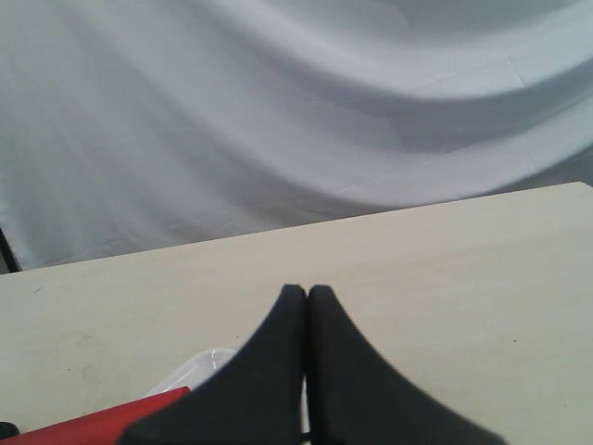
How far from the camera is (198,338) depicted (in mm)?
485

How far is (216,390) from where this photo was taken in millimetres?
71

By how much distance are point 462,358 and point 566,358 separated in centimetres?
8.2

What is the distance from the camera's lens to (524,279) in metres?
0.49

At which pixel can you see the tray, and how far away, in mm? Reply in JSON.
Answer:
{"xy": [198, 366], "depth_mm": 436}

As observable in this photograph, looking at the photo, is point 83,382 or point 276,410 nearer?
point 276,410

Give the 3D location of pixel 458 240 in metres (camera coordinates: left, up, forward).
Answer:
(-0.210, -0.048, 0.591)

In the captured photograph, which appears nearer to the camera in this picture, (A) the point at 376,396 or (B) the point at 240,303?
(A) the point at 376,396

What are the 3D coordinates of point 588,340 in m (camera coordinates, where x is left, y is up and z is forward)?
(-0.254, -0.119, 0.399)

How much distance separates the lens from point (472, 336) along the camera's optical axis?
0.42 metres

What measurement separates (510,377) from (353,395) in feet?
1.20

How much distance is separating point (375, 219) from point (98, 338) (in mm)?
403

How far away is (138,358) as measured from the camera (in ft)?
1.55

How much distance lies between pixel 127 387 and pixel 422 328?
0.29m

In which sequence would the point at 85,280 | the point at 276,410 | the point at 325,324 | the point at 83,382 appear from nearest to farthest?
the point at 276,410
the point at 325,324
the point at 83,382
the point at 85,280

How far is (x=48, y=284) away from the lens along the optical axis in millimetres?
664

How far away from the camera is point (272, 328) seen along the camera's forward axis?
0.310 feet

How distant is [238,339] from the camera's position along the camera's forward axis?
471 millimetres
